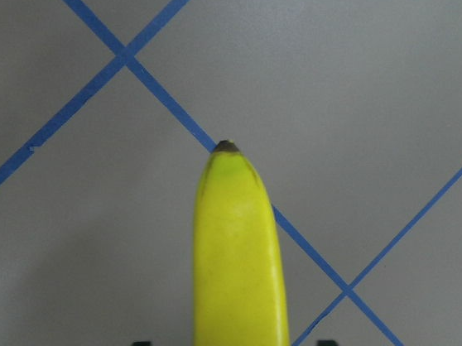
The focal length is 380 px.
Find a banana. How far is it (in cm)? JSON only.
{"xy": [238, 281], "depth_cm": 14.5}
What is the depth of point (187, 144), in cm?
35.4
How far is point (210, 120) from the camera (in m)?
0.354
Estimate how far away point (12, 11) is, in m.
0.276
